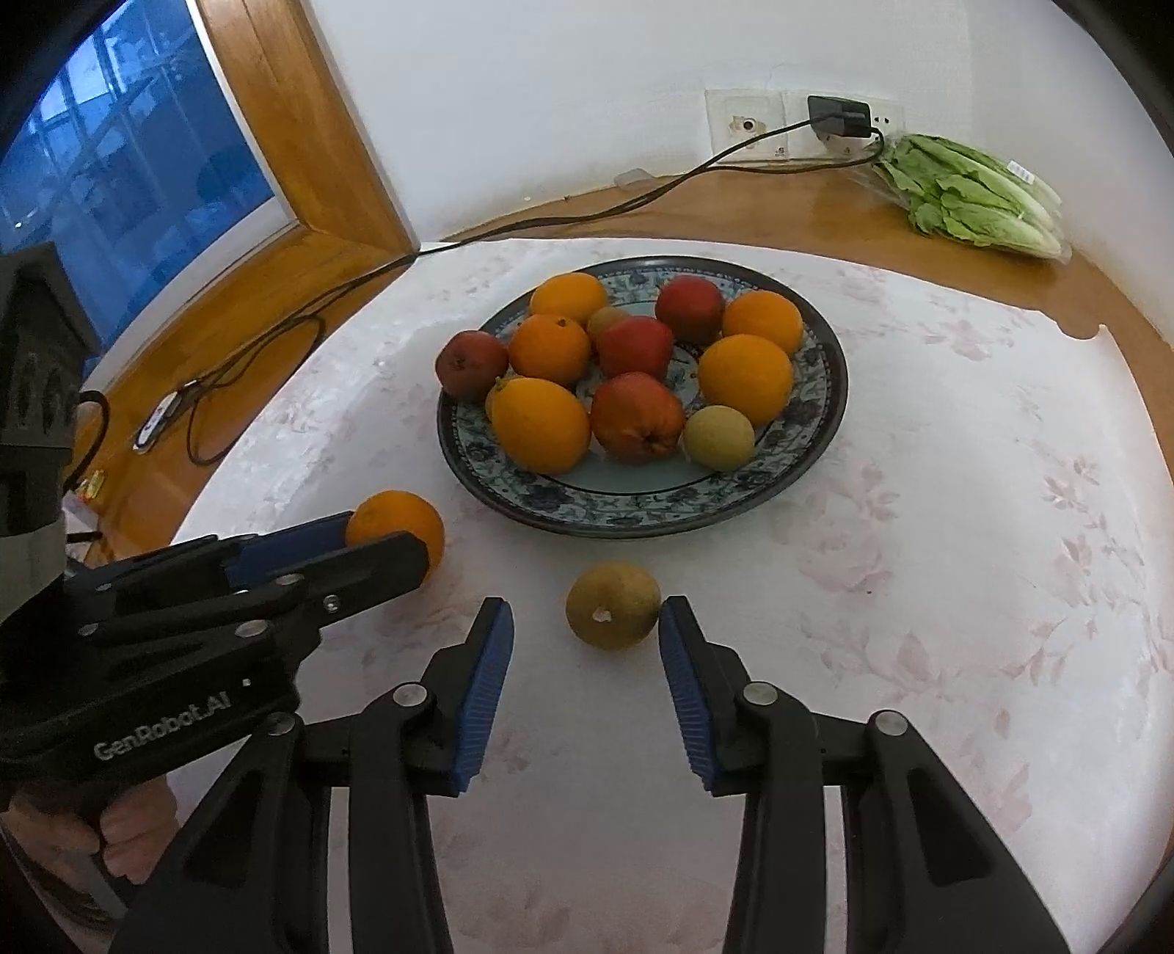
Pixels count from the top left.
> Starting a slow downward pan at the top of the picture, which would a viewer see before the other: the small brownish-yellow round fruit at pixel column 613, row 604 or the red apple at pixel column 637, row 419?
The red apple
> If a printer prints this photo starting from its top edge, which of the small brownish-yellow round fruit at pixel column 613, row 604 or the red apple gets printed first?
The red apple
